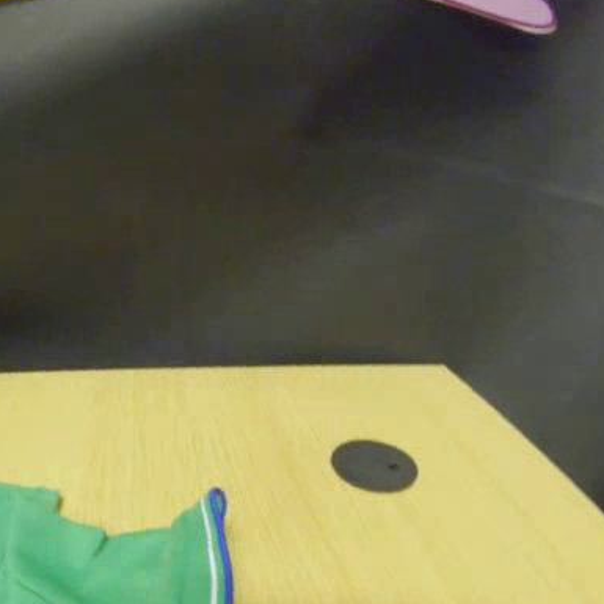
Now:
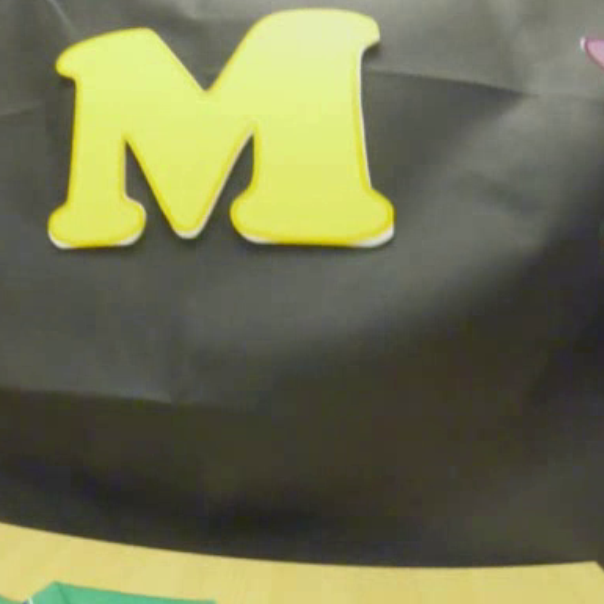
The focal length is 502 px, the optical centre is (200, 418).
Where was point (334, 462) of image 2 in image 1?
[40, 236]
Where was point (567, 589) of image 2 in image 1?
[403, 395]
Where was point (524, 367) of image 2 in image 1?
[287, 94]
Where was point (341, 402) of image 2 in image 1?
[34, 157]
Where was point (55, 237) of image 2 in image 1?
out of view
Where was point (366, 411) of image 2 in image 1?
[68, 164]
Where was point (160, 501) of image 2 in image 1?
out of view
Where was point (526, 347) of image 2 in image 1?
[286, 70]
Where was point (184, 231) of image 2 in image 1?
out of view
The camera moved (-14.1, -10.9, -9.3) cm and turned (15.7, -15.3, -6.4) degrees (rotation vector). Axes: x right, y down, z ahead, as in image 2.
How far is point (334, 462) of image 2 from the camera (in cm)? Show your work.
In image 1: (40, 236)
Lens distortion: too large to triangulate
Depth ≈ 47.8 cm
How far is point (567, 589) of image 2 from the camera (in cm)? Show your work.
In image 1: (403, 395)
Lens distortion: too large to triangulate
Depth ≈ 39.4 cm
